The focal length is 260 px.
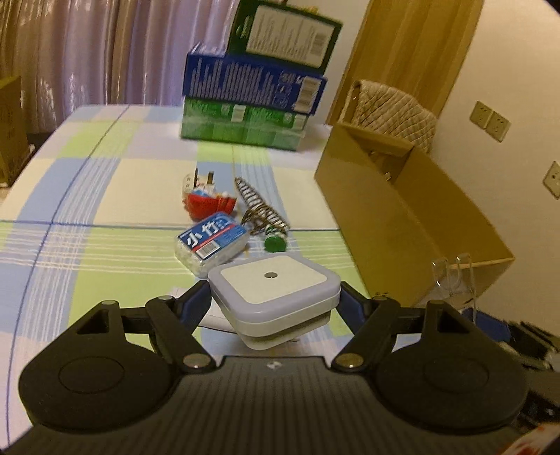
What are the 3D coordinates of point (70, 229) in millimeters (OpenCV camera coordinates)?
(-279, 9, 279)

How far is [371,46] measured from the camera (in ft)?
2.017

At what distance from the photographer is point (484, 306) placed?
0.690 m

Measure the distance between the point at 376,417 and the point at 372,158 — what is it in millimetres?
525

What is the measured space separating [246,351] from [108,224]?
244 millimetres

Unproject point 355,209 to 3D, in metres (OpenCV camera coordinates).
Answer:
(0.120, -0.019, 0.374)

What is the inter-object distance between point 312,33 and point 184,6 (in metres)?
1.079

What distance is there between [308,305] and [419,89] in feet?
3.181

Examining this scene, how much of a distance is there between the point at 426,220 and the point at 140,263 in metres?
0.514

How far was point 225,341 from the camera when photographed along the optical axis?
0.243 metres

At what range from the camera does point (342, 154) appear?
411 millimetres

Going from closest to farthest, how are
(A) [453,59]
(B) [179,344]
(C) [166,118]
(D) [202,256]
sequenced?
(B) [179,344], (D) [202,256], (C) [166,118], (A) [453,59]

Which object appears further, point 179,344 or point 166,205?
point 166,205

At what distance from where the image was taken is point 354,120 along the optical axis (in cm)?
72.7

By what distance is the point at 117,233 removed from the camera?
301mm

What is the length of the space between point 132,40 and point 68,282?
135.9cm

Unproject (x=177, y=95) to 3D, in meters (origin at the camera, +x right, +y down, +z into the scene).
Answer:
(-0.554, -0.728, 1.294)

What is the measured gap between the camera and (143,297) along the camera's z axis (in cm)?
25.2

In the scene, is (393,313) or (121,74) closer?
(393,313)

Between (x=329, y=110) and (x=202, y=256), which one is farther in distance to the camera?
(x=329, y=110)

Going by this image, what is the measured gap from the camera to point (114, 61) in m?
0.994

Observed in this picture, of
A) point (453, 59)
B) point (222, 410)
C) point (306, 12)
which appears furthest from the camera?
point (453, 59)

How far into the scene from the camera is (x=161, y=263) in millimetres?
291
